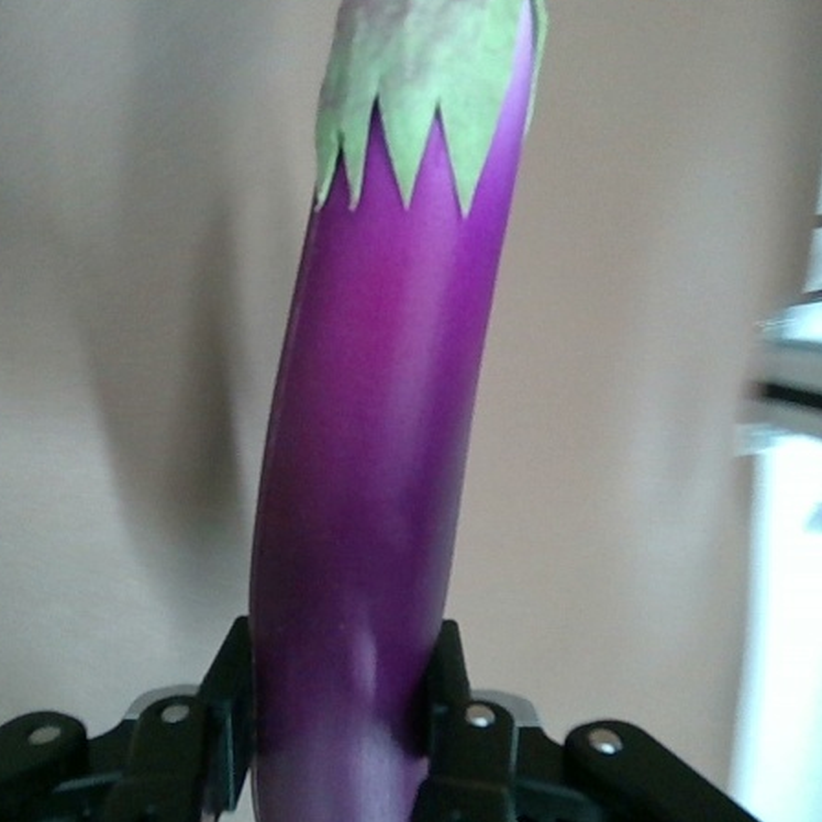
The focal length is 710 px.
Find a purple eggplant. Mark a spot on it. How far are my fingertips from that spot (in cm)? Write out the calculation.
Where the fingertips would meet: at (344, 689), depth ≈ 16.4 cm
Purple eggplant: at (433, 59), depth ≈ 10.3 cm
Forward = object depth - fingertip depth = 10.3 - 16.4 = -6.1 cm
Right of the fingertips ≈ 1.7 cm
Down from the fingertips ≈ -11.5 cm
Straight-line distance = √(forward² + right² + down²) = √((-6.1)² + 1.7² + (-11.5)²) = 13.1 cm
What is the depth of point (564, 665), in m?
0.332
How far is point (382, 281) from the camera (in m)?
0.112
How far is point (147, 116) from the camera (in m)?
0.197
